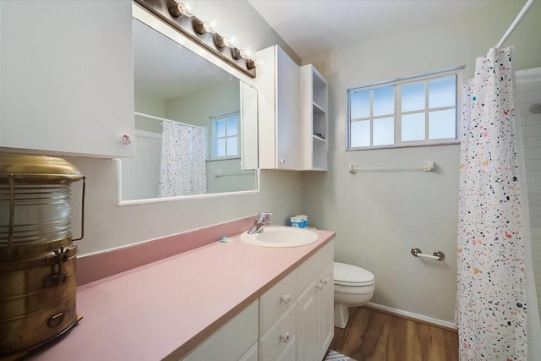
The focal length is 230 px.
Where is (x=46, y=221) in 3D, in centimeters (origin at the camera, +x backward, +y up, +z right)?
(-53, -9, -52)

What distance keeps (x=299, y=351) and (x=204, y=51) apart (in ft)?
5.43

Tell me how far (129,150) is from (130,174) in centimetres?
30

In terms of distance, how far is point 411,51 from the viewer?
1.96 metres

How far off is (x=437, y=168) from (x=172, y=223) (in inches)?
79.5

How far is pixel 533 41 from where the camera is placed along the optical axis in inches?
62.2

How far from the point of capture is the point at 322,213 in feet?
7.70

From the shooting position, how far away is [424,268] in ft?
6.24

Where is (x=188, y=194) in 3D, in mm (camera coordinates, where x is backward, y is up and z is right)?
(-1215, -77, -444)

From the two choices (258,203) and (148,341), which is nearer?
(148,341)

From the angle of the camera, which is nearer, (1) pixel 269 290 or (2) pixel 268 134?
(1) pixel 269 290

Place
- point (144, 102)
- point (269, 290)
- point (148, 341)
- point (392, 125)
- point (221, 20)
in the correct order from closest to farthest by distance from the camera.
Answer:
point (148, 341) < point (269, 290) < point (144, 102) < point (221, 20) < point (392, 125)

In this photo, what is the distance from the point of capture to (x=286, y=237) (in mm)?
1596

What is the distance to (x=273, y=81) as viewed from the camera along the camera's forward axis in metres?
1.63

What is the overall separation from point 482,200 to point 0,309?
1.93m

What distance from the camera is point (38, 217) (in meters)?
0.51

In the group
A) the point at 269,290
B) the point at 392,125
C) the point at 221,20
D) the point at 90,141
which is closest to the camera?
the point at 90,141

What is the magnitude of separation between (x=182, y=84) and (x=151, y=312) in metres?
1.08

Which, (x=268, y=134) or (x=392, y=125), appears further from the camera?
(x=392, y=125)

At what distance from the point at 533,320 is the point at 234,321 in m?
1.51

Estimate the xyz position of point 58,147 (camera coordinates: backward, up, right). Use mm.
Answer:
(-565, 83, -530)

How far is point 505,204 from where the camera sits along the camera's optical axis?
3.83 ft

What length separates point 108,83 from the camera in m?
0.66
